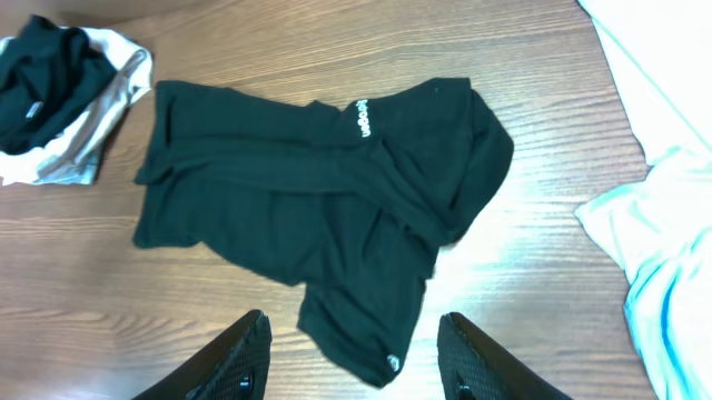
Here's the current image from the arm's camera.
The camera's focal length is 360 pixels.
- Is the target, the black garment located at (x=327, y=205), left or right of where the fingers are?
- Left
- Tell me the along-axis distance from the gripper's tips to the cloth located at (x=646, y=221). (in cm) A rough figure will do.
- 26 cm
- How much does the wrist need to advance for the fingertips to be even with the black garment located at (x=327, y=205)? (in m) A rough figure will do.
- 0.37 m
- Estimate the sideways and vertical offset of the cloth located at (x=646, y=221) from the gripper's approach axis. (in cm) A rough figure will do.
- Right by 31 cm and down by 11 cm
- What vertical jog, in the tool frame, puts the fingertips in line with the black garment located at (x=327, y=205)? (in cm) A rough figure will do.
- Down by 14 cm
